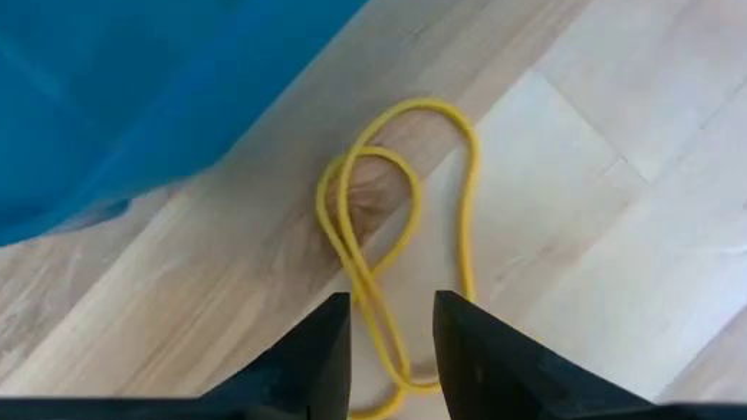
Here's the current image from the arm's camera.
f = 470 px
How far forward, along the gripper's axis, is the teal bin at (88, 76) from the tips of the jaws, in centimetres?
Roughly 2.0 centimetres.

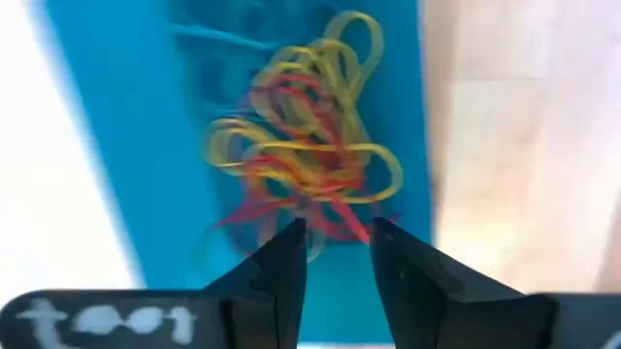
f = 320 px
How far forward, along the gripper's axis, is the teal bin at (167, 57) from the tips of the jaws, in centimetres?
Roughly 8.1 centimetres.

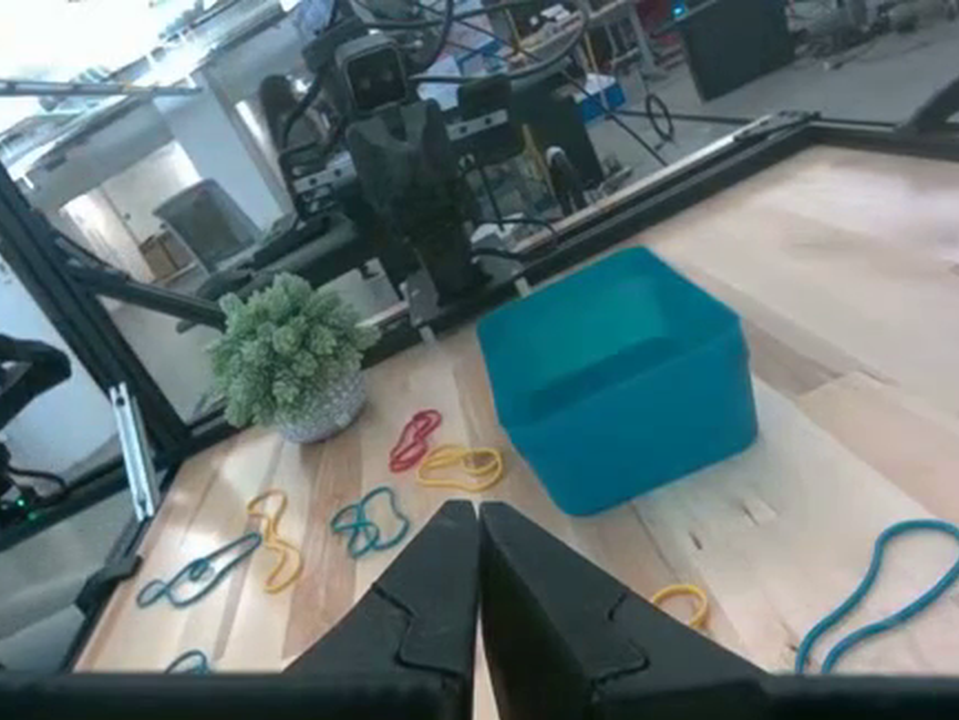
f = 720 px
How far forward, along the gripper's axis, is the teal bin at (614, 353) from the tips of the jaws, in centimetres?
Roughly 37.2 centimetres.

